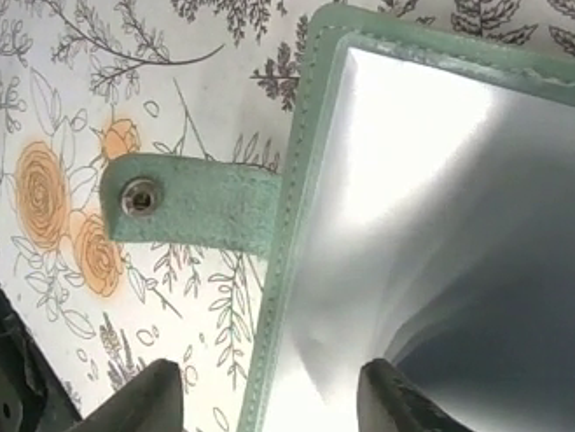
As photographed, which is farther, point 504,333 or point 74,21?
point 74,21

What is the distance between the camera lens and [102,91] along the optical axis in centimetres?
24.0

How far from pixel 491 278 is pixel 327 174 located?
0.119 feet

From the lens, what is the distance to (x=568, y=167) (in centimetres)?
12.3

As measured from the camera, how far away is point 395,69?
0.440ft

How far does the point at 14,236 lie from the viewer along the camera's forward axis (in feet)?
0.958

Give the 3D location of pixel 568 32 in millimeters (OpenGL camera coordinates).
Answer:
(49, 32, -135)

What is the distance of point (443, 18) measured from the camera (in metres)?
0.153

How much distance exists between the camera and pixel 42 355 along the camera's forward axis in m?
0.287

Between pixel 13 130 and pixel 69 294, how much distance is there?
6.7 cm

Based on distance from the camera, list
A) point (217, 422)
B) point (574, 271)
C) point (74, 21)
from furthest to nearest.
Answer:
1. point (74, 21)
2. point (217, 422)
3. point (574, 271)

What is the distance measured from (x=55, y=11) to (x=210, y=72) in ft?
0.272

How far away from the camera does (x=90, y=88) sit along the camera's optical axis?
0.800ft

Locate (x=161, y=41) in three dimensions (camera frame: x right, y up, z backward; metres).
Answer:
(-0.035, 0.049, -0.216)

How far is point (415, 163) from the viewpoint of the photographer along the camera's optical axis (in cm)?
13.7

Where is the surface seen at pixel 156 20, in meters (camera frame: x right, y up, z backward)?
(-0.037, 0.055, -0.217)

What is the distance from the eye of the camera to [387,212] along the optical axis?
0.465 ft

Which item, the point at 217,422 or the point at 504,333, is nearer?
the point at 504,333

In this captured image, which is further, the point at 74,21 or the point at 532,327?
the point at 74,21

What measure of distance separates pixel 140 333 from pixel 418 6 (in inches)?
5.30

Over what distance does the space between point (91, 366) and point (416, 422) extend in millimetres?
182

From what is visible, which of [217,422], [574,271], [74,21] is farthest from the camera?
[74,21]

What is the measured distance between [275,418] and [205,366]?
0.049m
